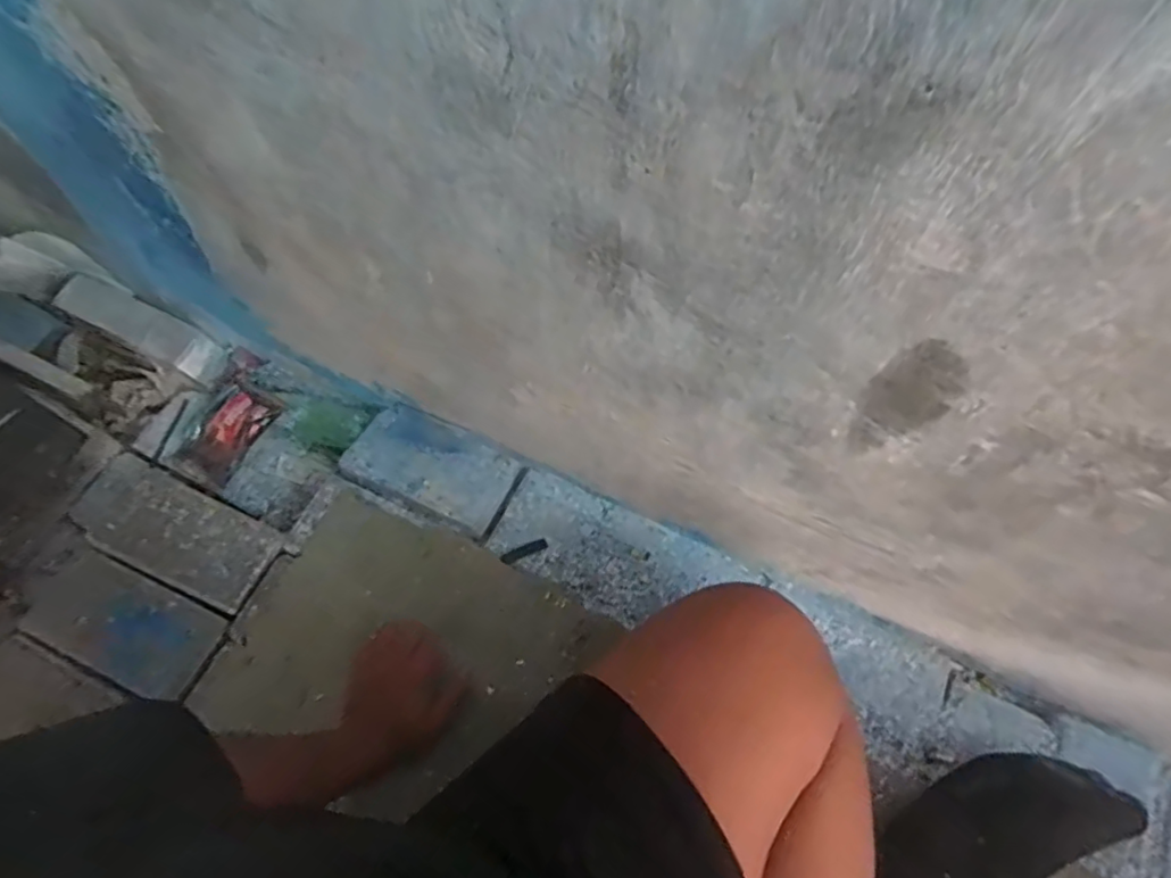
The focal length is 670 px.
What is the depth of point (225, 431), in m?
0.88
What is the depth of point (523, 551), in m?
0.79
